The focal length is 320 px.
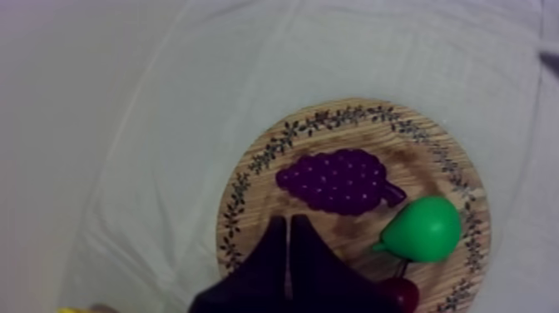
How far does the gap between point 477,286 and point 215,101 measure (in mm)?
410

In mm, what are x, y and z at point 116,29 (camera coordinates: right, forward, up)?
(-242, 406, 192)

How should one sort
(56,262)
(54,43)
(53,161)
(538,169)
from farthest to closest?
(56,262) → (53,161) → (54,43) → (538,169)

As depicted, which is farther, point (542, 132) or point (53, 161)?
point (53, 161)

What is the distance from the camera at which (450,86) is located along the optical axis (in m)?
0.347

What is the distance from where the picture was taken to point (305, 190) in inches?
13.18

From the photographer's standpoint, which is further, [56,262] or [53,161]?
[56,262]

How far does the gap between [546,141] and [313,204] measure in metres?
0.310

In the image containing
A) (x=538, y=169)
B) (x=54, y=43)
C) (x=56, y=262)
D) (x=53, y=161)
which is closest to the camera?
(x=538, y=169)

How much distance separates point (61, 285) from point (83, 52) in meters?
0.419

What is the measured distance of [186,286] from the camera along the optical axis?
0.401 meters

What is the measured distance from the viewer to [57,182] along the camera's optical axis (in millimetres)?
414

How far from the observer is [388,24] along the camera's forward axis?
0.383m

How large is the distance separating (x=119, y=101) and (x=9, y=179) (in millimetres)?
218

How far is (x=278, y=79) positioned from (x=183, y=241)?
251 millimetres

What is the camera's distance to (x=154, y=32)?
0.468 meters

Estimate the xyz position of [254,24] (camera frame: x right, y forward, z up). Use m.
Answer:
(-0.035, 0.439, 0.195)

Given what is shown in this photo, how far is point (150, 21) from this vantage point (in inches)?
17.83

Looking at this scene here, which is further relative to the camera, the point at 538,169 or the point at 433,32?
the point at 433,32

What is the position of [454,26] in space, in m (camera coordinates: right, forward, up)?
(0.234, 0.356, 0.176)

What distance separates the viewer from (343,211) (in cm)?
33.2

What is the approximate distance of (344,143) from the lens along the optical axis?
1.204ft

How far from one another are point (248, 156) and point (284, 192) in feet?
0.205
